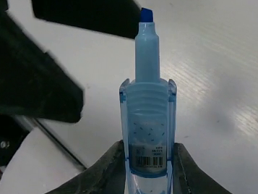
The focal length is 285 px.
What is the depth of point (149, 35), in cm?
12.0
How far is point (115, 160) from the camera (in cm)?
11.4
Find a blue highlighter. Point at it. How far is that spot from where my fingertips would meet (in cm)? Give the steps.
Where the fingertips would meet: pixel (149, 149), depth ≈ 14.9 cm
Blue highlighter: pixel (147, 137), depth ≈ 13.3 cm
Ahead = object depth - fingertip depth = 13.3 - 14.9 = -1.6 cm
Right of the fingertips ≈ 0.0 cm
Down from the fingertips ≈ -0.7 cm
Total distance = √(ahead² + right² + down²) = √((-1.6)² + 0.0² + (-0.7)²) = 1.7 cm
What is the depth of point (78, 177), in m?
0.096
